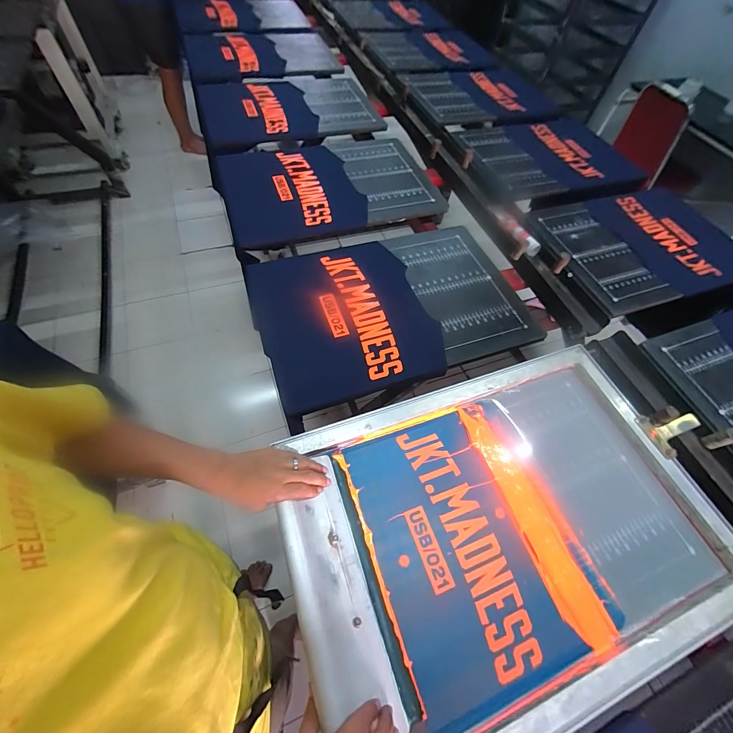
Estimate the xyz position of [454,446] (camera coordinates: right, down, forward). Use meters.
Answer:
(0.159, 0.144, 0.598)

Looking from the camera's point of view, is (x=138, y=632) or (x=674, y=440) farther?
(x=674, y=440)

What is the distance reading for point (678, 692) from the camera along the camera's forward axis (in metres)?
0.45

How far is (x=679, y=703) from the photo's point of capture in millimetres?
439

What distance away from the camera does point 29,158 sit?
73.18 inches

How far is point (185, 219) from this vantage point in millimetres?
1921

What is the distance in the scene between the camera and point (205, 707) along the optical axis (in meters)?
0.28

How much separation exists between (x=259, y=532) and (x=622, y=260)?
1383 mm

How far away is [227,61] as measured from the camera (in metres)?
1.27

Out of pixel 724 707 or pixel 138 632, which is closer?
pixel 138 632

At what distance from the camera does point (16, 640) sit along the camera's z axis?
17.0 centimetres

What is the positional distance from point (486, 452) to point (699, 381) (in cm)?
51.4

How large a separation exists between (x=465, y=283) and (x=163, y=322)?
1.46 metres

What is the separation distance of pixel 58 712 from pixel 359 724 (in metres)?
0.31

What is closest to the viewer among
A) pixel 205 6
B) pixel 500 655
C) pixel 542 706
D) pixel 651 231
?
pixel 542 706

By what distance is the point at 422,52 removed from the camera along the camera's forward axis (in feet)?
4.55

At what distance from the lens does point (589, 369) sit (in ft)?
2.22

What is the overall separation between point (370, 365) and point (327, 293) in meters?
0.21

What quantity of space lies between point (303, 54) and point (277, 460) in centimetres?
163.5

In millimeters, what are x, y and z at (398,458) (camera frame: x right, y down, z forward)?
(56, 161, 579)

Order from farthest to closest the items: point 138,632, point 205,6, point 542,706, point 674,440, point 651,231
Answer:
point 205,6, point 651,231, point 674,440, point 542,706, point 138,632

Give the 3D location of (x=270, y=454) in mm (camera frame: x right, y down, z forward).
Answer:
(-140, 128, 484)

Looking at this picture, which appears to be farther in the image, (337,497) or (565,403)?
(565,403)
